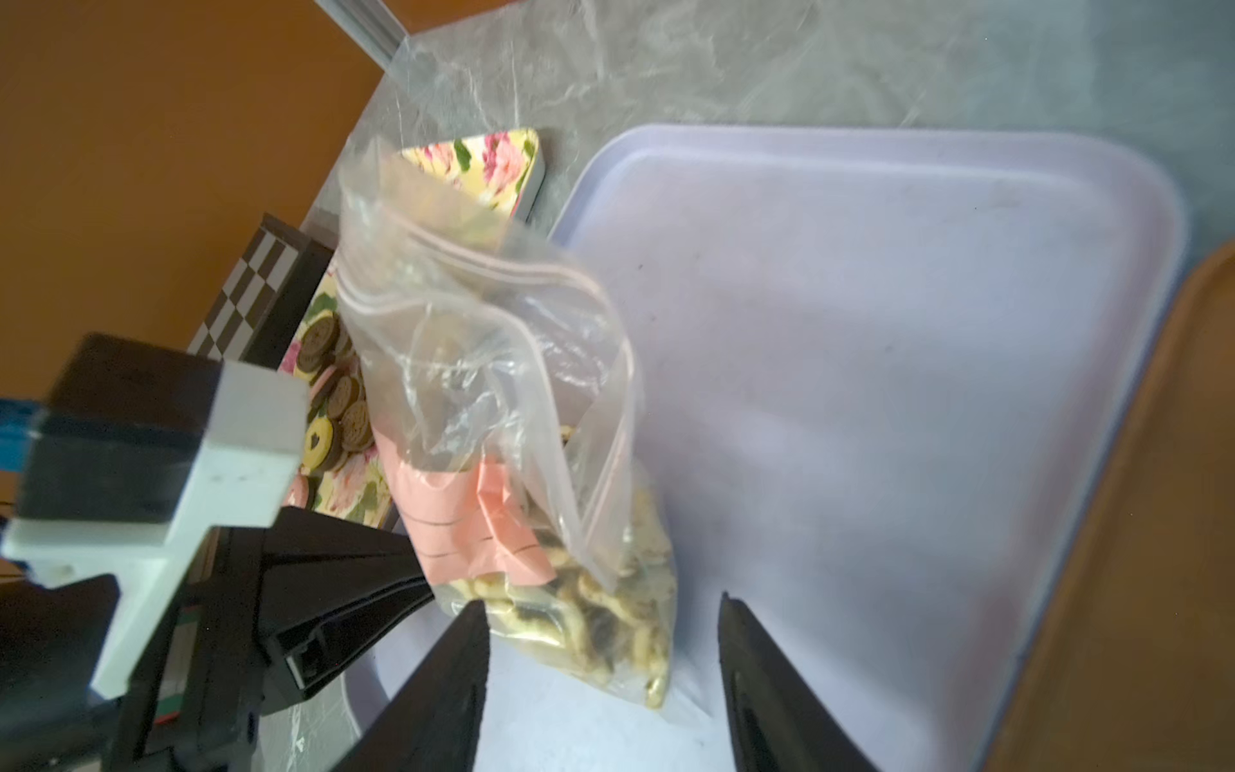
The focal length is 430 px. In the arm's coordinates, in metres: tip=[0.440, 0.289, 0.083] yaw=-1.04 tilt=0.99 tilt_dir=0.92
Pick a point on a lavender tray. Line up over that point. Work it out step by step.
Lavender tray: pixel (869, 334)
Spot straight below the gripper: (704, 609)
Offset right in the picture ≈ 0.066 m
Offset up in the picture ≈ 0.082 m
Picture right, in the arm's axes = (cos(yaw), sin(yaw)) = (cos(-1.04), sin(-1.04)) = (0.506, -0.862)
Picture up, in the arm's axes = (-sin(yaw), cos(yaw)) = (0.862, 0.506)
Move = offset right × picture right + offset up × picture up = 0.066 × (0.506, -0.862) + 0.082 × (0.862, 0.506) = (0.104, -0.015) m
New position = tip + move = (0.440, 0.289) + (0.104, -0.015) = (0.544, 0.274) m
Length of the move = √(0.104² + (-0.015)²) = 0.105 m
Lined up to begin with (within 0.02 m)? 0.105 ≥ 0.02, so no
